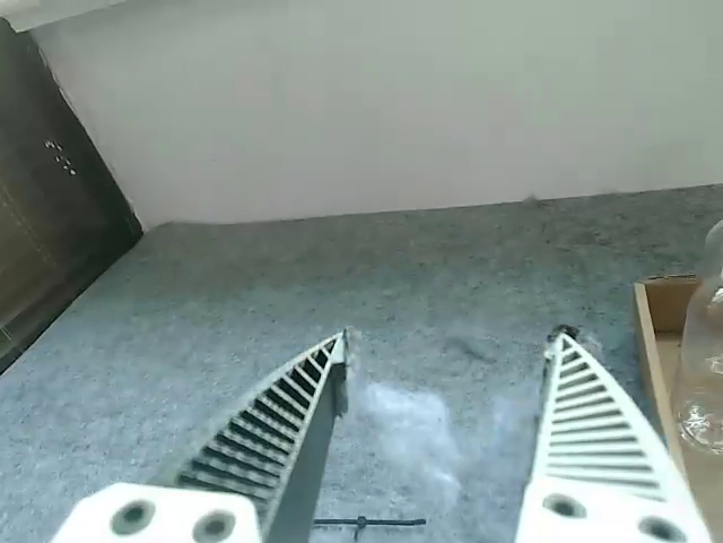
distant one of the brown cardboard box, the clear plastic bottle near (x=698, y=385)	The brown cardboard box.
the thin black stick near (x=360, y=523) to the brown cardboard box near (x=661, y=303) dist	21.5cm.
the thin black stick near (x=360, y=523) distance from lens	27.2cm.
